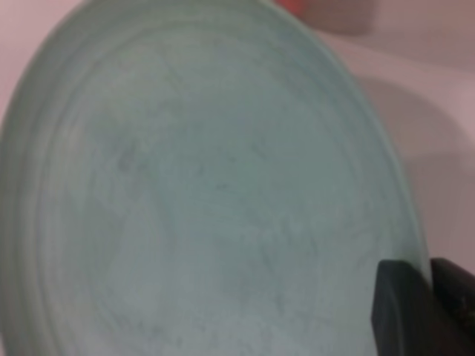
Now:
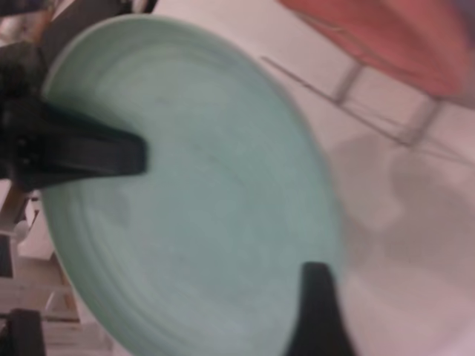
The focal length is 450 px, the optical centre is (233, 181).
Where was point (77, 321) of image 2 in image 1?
out of view
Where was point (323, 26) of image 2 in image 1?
out of view
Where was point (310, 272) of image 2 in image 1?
on the gripper
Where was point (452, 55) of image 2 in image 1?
out of view
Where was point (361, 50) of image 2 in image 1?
out of view
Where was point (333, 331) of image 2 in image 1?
on the gripper
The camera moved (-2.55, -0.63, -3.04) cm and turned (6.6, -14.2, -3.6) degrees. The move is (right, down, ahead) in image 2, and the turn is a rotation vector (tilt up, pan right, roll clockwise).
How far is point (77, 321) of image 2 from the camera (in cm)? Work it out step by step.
In image 1: out of view, so can't triangulate
Estimated depth ≈ 152.1 cm
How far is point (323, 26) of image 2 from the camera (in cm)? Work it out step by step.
In image 1: out of view, so can't triangulate
Estimated depth ≈ 32.3 cm
